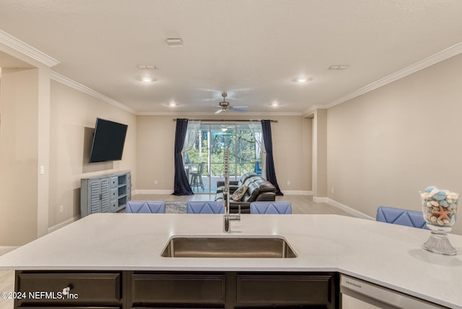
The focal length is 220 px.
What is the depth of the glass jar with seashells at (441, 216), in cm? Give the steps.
Endpoints: (439, 188), (437, 254)
True span ≈ 36.4 cm
Apparent span = sqrt((439 - 437)^2 + (254 - 188)^2) = 66 px
Distance from the camera = focal length * true span / apparent span = 220 * 36.4 / 66 = 121.3 cm
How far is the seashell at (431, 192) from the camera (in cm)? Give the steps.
Endpoints: (428, 196), (438, 188)
True span ≈ 7.1 cm
Apparent span = sqrt((438 - 428)^2 + (196 - 188)^2) = 13 px
Distance from the camera = focal length * true span / apparent span = 220 * 7.1 / 13 = 120.2 cm
